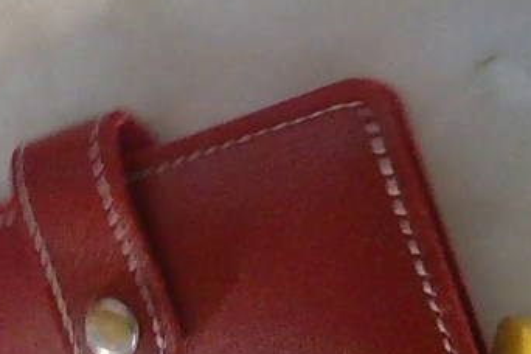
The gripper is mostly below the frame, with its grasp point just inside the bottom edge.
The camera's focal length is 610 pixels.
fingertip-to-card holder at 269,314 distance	0.3 inches
